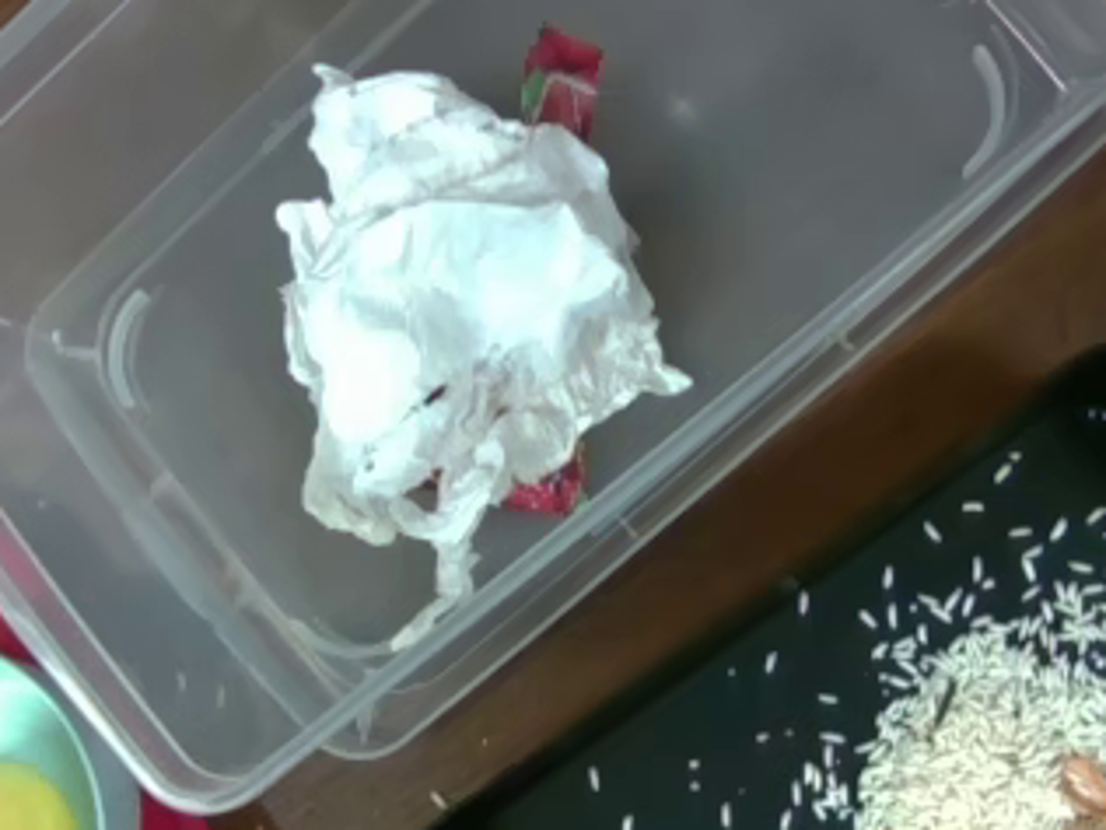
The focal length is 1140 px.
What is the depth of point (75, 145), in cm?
31.9
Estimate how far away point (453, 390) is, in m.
0.32
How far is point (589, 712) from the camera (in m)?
0.35
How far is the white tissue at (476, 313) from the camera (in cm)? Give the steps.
Physical size ≈ 10.1 cm
Edge pixels: (299, 381), (633, 253)
Apparent size = √((633 − 299)² + (381 − 253)²) = 358 px
Distance from the camera = focal length × physical size / apparent size = 1140 × 10.1 / 358 = 32.2 cm
